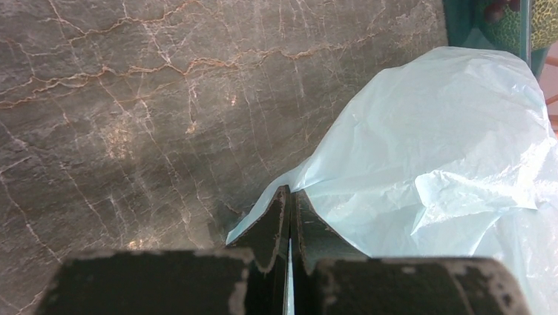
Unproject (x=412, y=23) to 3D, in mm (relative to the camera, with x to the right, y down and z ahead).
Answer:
(129, -130, 302)

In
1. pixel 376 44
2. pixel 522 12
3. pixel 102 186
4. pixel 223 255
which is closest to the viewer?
pixel 223 255

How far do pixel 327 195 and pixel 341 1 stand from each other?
0.152 metres

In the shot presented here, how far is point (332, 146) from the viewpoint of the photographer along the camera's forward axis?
15.6cm

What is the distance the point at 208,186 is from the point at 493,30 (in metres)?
0.385

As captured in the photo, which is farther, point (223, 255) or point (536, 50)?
point (536, 50)

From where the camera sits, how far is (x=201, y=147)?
0.524ft

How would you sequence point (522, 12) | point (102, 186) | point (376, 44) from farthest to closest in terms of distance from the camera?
point (522, 12) > point (376, 44) > point (102, 186)

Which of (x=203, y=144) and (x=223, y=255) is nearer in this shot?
(x=223, y=255)

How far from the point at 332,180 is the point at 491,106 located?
0.103 meters

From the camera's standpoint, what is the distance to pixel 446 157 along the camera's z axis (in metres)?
0.151

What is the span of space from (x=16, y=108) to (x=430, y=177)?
0.538 feet

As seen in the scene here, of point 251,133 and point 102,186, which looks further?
point 251,133

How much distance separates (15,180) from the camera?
11.2cm

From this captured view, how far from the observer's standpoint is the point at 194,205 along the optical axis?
16.1 centimetres

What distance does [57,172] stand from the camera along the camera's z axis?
12.0 centimetres

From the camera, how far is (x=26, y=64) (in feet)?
0.361

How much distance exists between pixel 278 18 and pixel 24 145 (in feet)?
0.445

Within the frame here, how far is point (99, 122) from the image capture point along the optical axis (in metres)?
0.127

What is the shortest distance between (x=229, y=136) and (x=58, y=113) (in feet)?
0.245

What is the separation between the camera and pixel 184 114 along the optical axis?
15.2 cm

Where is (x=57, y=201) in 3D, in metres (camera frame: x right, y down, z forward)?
(-0.081, 0.016, 0.121)

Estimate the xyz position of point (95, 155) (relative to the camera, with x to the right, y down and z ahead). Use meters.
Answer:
(-0.071, -0.001, 0.128)
